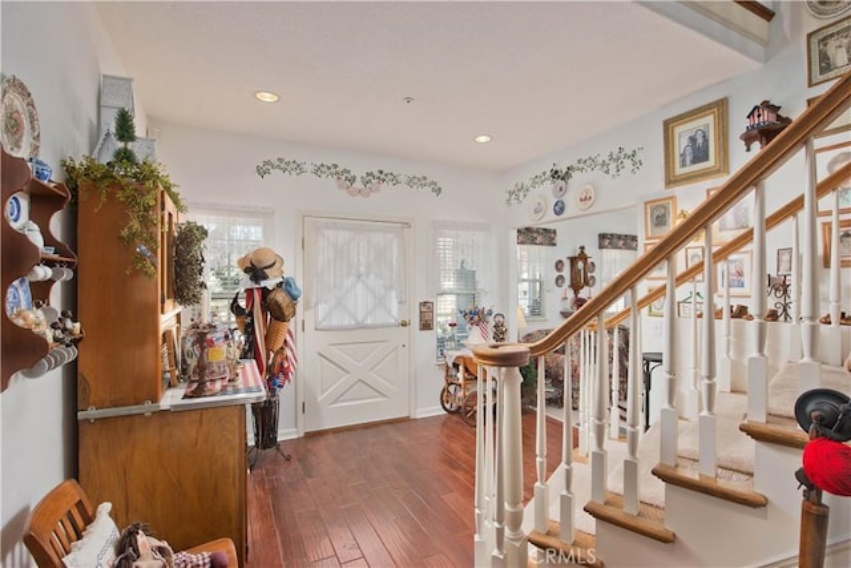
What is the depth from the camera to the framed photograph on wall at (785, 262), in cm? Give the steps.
Edge pixels: (784, 247), (783, 275)
Physical size across the line of sight: about 15.7 cm
Size in the image = sqrt((784 - 783)^2 + (275 - 247)^2) = 28 px
Focal length: about 400 px
Depth = focal length * physical size / size in the image = 400 * 15.7 / 28 = 224.3 cm
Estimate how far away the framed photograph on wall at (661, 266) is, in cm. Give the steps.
Edge pixels: (653, 239), (657, 279)
Physical size across the line of sight: about 29.7 cm
Size in the image = sqrt((657 - 653)^2 + (279 - 239)^2) = 40 px
Depth = focal length * physical size / size in the image = 400 * 29.7 / 40 = 297.0 cm
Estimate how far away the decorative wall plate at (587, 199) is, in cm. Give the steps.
Edge pixels: (586, 183), (585, 211)
Physical size across the line of sight: about 25.1 cm
Size in the image = sqrt((586 - 585)^2 + (211 - 183)^2) = 28 px
Depth = focal length * physical size / size in the image = 400 * 25.1 / 28 = 358.6 cm
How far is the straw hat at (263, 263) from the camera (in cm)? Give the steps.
Edge pixels: (237, 265), (283, 265)
Physical size across the line of sight: about 34.0 cm
Size in the image = 283 - 237 = 46 px
Depth = focal length * physical size / size in the image = 400 * 34.0 / 46 = 295.7 cm
